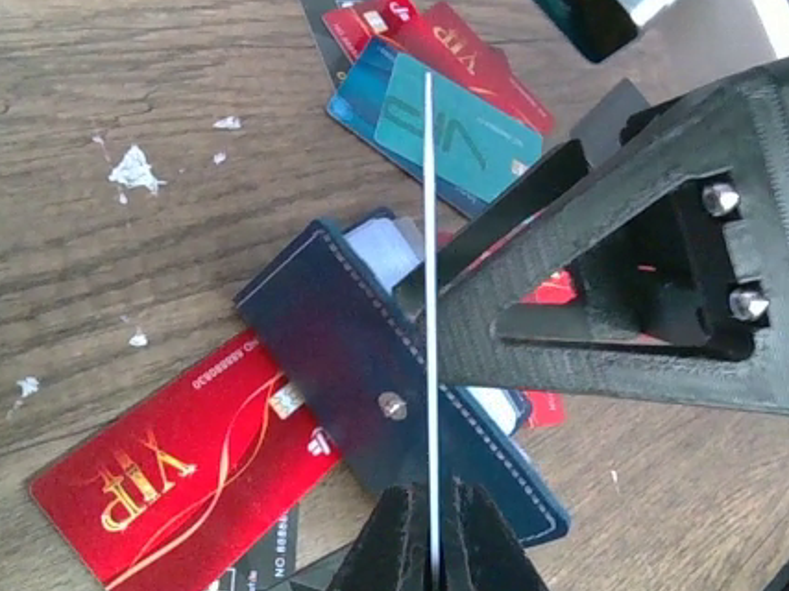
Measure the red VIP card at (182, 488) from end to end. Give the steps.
True size ≈ 7.7 cm
Opposite edges: (86, 564), (296, 399)
Size in the image = √((296 - 86)² + (564 - 399)²) = 267 px
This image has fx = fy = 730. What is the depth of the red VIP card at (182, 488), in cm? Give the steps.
Distance from the camera = focal length · true size / size in the image = 730 · 7.7 / 267 = 21.1 cm
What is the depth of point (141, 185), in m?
0.24
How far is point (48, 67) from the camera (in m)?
0.24
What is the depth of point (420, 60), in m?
0.34
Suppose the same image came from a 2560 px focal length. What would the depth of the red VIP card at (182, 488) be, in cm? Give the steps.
Distance from the camera = focal length · true size / size in the image = 2560 · 7.7 / 267 = 73.8 cm
